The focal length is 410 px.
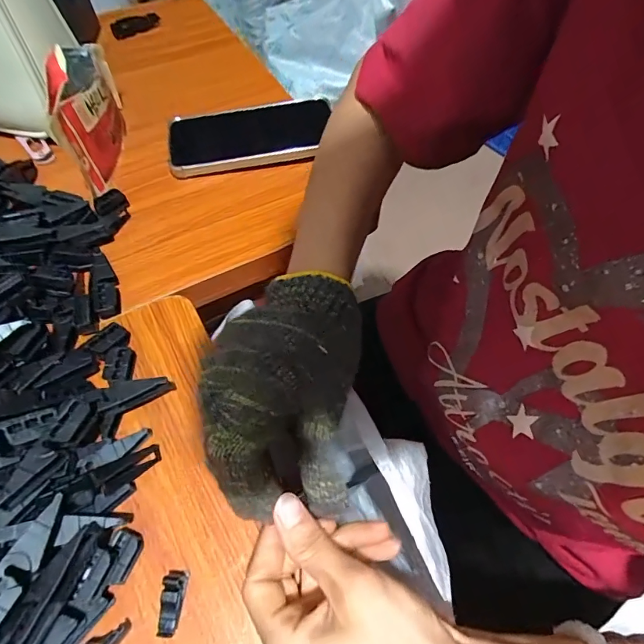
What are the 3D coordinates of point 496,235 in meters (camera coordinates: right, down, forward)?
(0.108, -0.053, 0.257)

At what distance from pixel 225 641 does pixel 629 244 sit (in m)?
0.276

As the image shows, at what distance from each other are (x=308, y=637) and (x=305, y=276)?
182mm

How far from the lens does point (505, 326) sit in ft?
0.845

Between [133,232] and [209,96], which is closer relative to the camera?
[133,232]

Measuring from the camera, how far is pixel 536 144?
203mm

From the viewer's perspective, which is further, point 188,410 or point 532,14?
point 188,410

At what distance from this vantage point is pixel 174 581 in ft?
0.719

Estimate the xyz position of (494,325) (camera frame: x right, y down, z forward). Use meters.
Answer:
(0.112, 0.003, 0.267)

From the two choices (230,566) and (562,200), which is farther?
(230,566)

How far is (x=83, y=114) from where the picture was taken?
364mm

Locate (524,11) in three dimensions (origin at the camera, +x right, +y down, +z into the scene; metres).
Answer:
(0.092, -0.140, 0.192)

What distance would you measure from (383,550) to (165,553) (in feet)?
0.423

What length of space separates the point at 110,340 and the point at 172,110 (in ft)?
1.045

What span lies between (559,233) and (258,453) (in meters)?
0.171

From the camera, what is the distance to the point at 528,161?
212 millimetres

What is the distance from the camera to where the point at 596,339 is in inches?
7.73

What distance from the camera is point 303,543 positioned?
18.9 cm

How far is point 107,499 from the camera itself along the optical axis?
242 millimetres

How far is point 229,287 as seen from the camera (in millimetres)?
368

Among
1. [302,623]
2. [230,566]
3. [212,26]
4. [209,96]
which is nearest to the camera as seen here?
[302,623]

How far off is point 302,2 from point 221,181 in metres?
0.845

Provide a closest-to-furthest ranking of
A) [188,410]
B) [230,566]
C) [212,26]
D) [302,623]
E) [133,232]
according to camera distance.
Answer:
[302,623]
[230,566]
[188,410]
[133,232]
[212,26]
